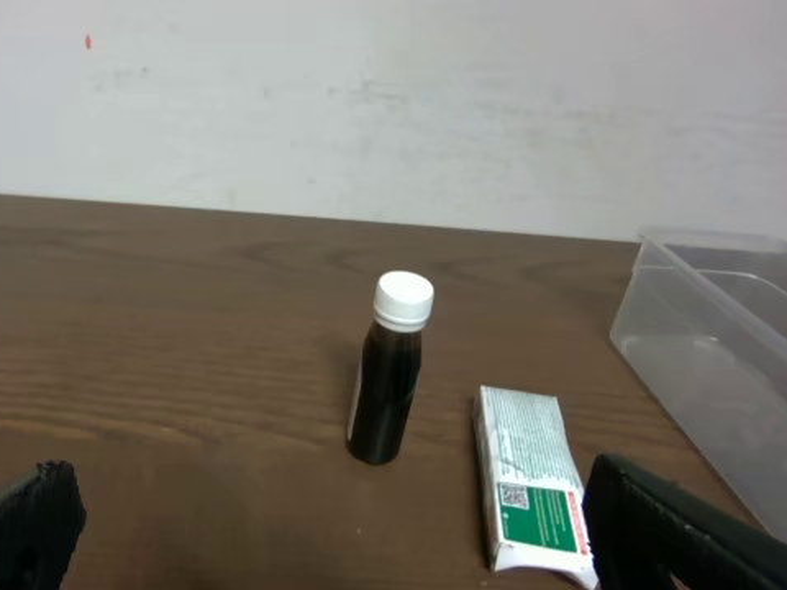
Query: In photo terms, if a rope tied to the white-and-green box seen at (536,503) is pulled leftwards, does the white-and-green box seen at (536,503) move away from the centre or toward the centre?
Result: toward the centre
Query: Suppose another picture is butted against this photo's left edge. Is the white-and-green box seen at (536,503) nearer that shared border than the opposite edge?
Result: no
